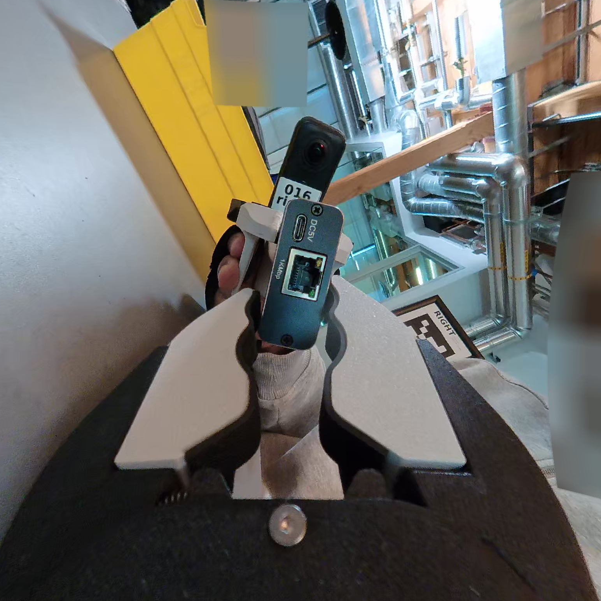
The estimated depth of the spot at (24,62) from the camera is 6.7 inches.
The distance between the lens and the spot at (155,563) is 1.7 inches.
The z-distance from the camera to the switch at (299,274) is 4.7 inches.
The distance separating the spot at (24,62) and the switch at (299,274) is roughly 7.8 inches.
